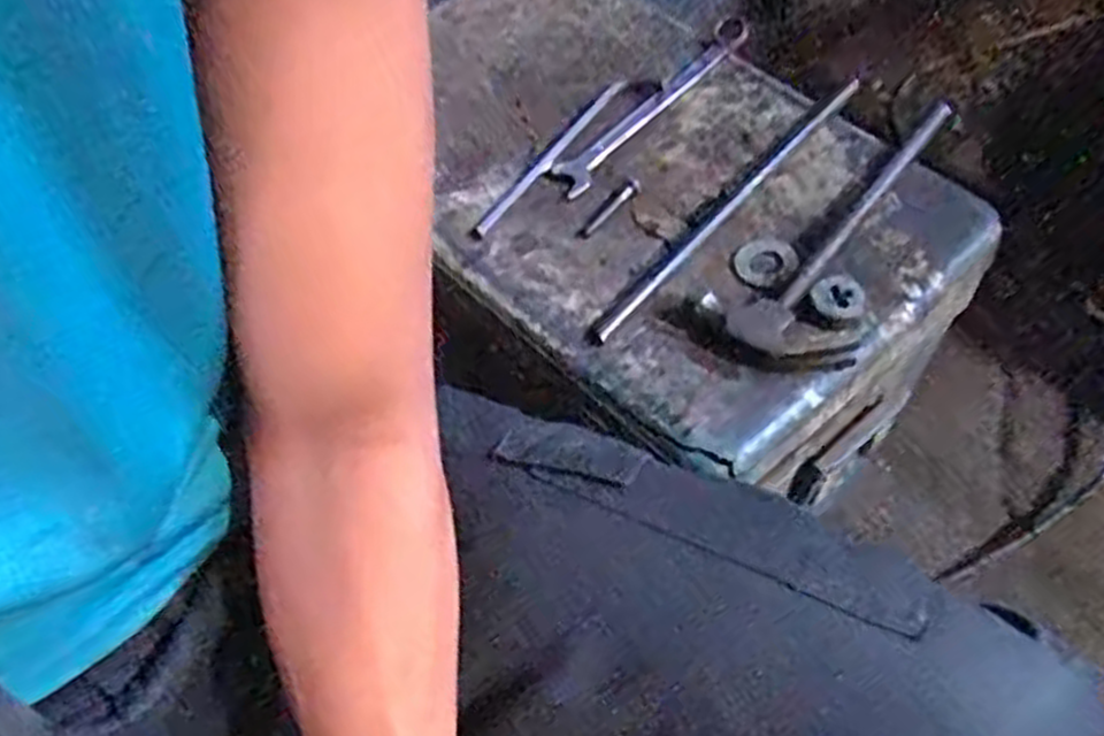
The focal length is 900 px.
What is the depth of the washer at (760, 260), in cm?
63.6
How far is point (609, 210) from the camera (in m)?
0.654
